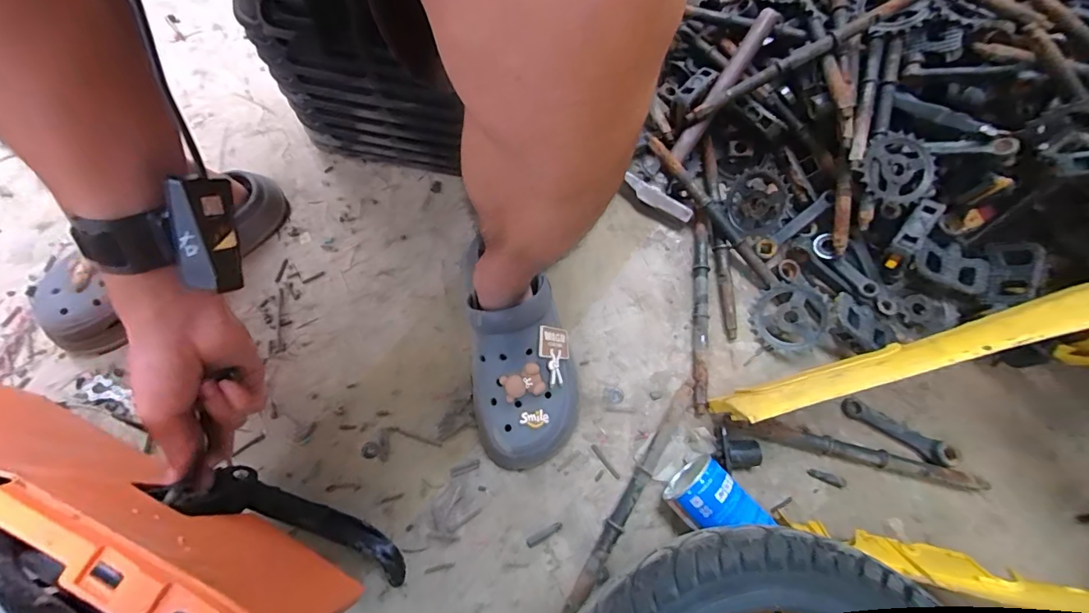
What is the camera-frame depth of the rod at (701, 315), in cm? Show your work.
Edge pixels: (700, 217), (700, 413)
Physical size across the line of sight ≈ 23.8 cm
Size in pixels = 413 − 217 = 196 px
Focal length ≈ 470 px
Distance from the camera = focal length × physical size / size in pixels = 470 × 23.8 / 196 = 57.1 cm
